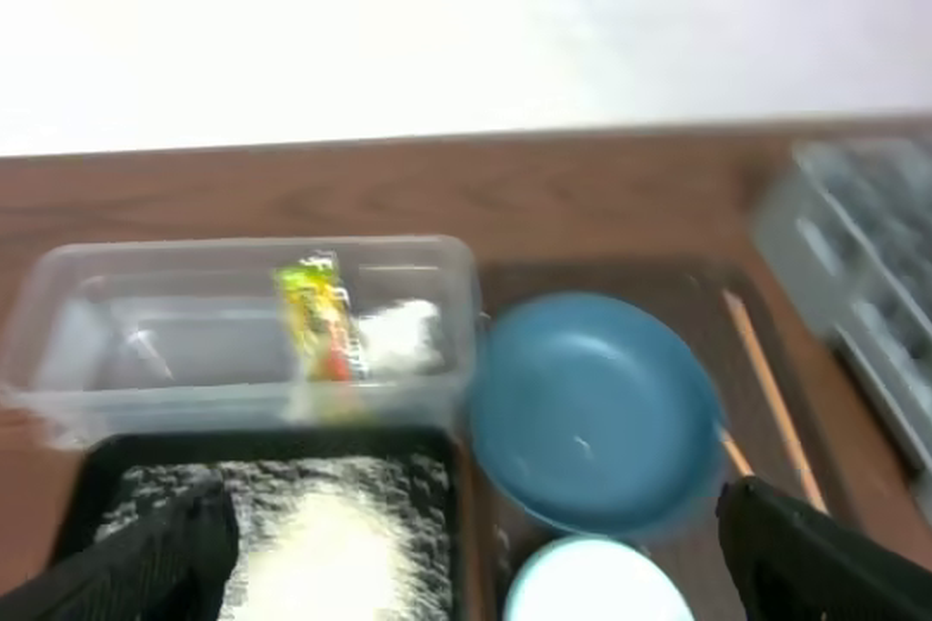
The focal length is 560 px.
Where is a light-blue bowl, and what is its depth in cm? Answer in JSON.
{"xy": [594, 399], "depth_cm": 48.4}
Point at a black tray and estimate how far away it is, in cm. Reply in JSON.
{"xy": [126, 451], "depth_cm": 41.2}
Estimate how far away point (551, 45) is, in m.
0.590
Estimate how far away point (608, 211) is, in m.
0.617
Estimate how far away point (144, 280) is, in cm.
45.3
